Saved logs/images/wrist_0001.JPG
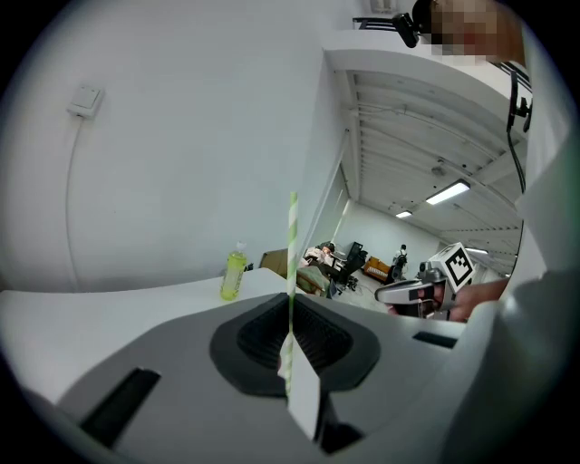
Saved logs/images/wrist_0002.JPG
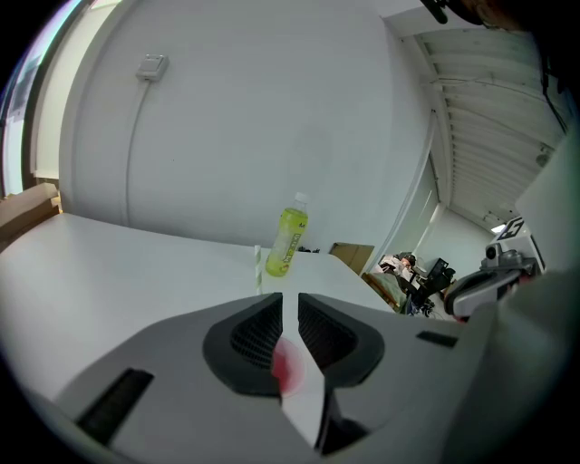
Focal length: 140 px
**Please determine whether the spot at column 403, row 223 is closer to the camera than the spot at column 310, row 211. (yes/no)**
no

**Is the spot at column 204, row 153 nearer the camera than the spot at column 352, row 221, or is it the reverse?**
the spot at column 204, row 153

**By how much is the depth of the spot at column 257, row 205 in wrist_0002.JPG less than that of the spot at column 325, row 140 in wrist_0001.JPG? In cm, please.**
64.8 cm

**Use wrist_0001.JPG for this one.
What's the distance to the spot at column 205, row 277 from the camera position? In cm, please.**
63.0 cm

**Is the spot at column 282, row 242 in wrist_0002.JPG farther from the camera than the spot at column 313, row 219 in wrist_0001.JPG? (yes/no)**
no

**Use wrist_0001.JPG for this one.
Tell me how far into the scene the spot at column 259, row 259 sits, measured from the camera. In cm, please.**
103.8 cm

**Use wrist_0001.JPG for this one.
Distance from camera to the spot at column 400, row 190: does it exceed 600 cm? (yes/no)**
no

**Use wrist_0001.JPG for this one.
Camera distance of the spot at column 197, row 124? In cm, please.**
34.2 cm

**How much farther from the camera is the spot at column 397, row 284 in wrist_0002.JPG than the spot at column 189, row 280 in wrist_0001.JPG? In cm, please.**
50.5 cm

